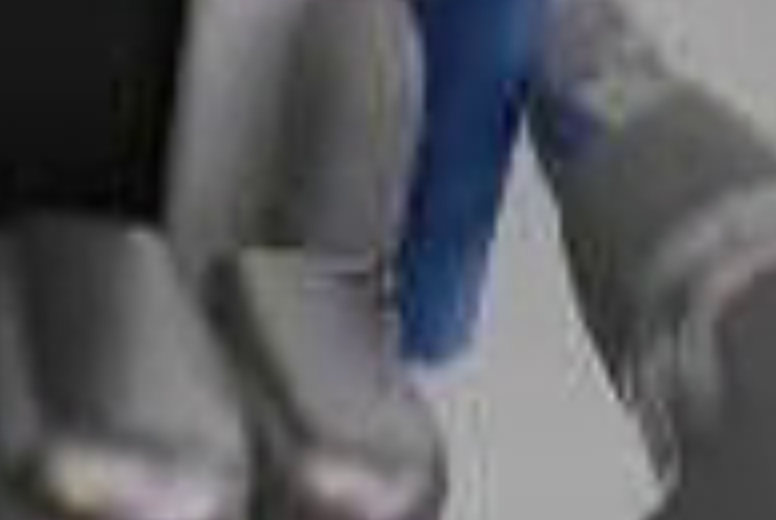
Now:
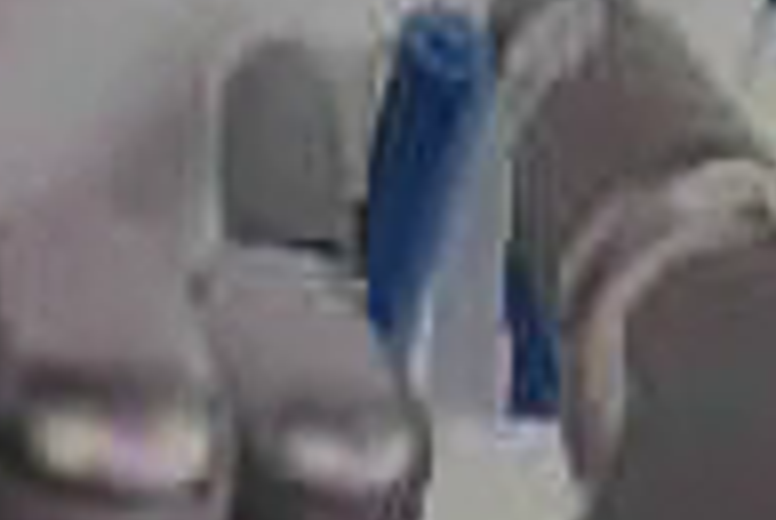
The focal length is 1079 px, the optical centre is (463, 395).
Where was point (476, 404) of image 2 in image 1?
out of view
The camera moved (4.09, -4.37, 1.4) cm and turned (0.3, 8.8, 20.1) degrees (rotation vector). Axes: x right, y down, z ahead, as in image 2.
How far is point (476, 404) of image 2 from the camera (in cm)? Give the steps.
Same point in image 1: out of view, so can't triangulate
Depth ≈ 22.5 cm
